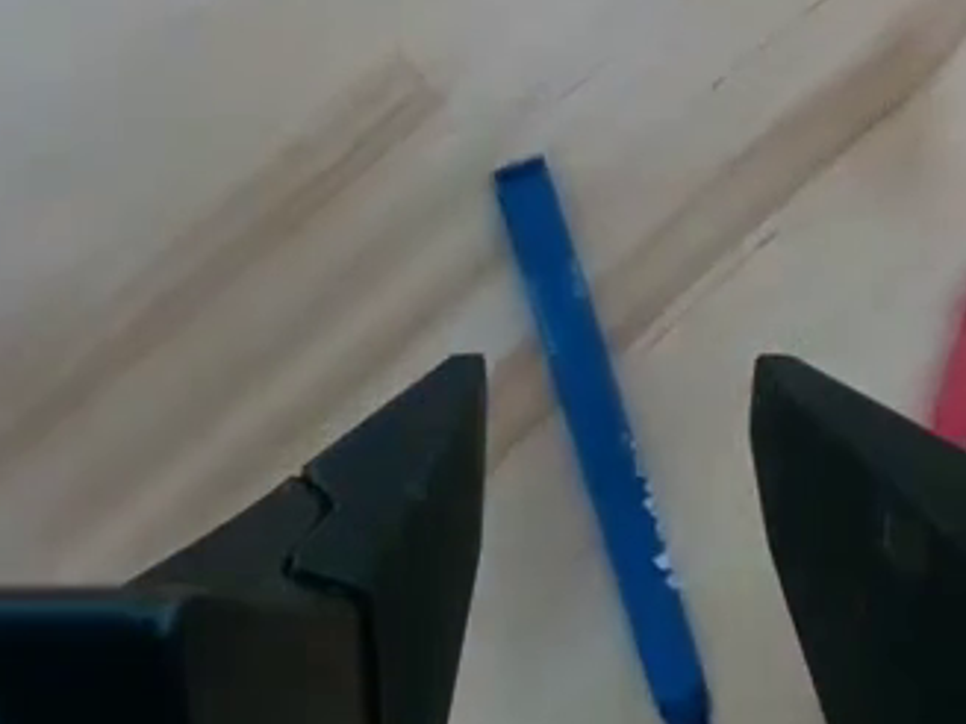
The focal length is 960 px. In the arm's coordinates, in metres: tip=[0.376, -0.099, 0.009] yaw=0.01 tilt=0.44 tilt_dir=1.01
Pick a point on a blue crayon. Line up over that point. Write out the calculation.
Blue crayon: at (596, 434)
Going straight down, the gripper lands at: (582, 380)
Error right in the image ~ 0.002 m
Error up in the image ~ -0.007 m
Image right, in the arm's axes = (cos(yaw), sin(yaw)) = (cos(0.01), sin(0.01)) = (1.000, 0.010)
Image up, in the arm's axes = (-sin(yaw), cos(yaw)) = (-0.010, 1.000)
Move = error right * image right + error up * image up = 0.002 * (1.000, 0.010) + (-0.007) * (-0.010, 1.000) = (0.002, -0.007) m
Target = tip + move = (0.376, -0.099) + (0.002, -0.007) = (0.378, -0.106) m
Length of the move = sqrt(0.002**2 + (-0.007)**2) = 0.007 m
Lined up already (within 0.02 m)? 0.007 < 0.02, so yes
